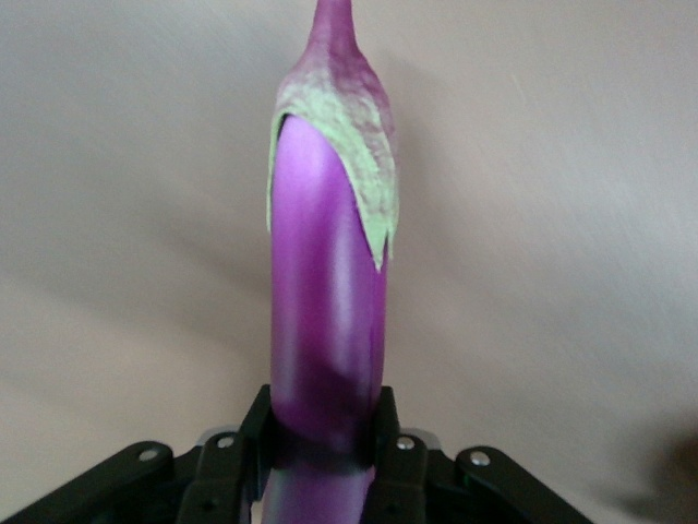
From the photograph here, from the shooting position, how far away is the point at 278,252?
0.377 feet

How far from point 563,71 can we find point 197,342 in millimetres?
196

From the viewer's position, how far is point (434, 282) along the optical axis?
0.185 metres

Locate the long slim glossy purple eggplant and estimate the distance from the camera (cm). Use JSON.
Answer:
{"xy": [327, 316], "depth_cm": 11.2}

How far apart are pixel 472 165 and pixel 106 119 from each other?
15.6cm

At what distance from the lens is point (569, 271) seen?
0.178m

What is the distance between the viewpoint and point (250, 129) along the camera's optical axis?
174mm

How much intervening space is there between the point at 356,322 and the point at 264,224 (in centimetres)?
8.8

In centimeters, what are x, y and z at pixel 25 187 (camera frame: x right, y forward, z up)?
(-15.0, 19.2, 3.6)

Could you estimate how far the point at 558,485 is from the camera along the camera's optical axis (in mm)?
208

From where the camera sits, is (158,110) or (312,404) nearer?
(312,404)

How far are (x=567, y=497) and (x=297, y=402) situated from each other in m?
0.172

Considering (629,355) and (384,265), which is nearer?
(384,265)

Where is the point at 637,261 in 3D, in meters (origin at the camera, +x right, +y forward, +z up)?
(0.118, 0.174, 0.002)

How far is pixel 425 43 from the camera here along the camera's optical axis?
0.159 metres

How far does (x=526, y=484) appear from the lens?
10.0 cm

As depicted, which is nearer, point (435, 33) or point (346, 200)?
point (346, 200)

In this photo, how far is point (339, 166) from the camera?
0.340 feet
